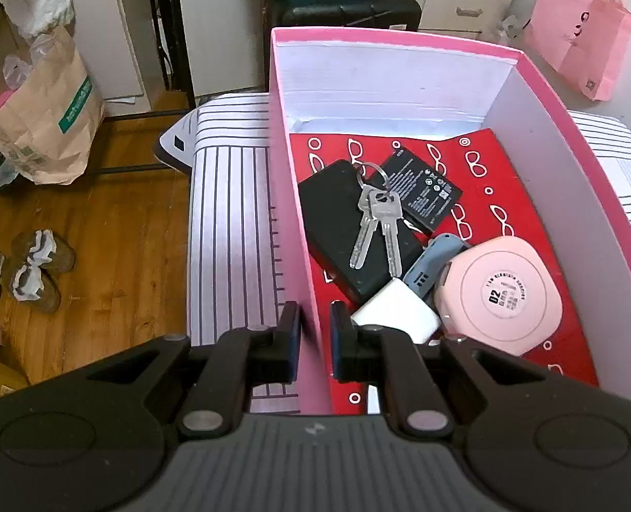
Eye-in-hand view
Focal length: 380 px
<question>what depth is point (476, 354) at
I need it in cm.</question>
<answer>around 8.3 cm</answer>
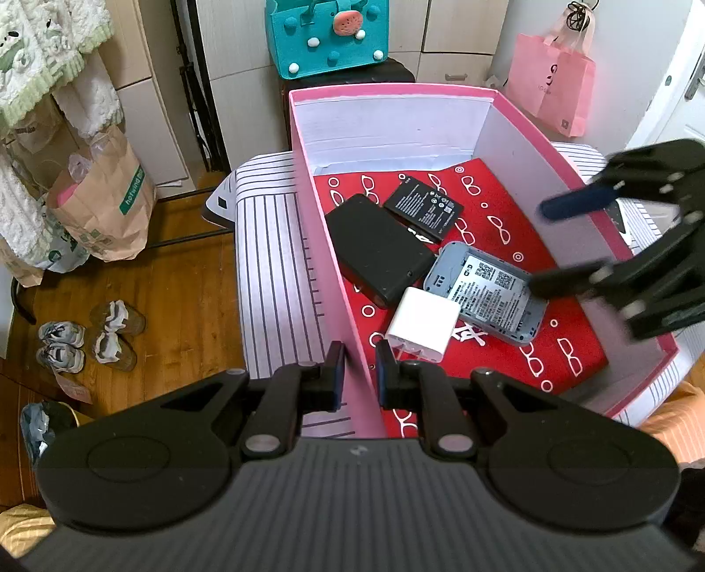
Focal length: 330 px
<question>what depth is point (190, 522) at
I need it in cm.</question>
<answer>around 3.6 cm</answer>
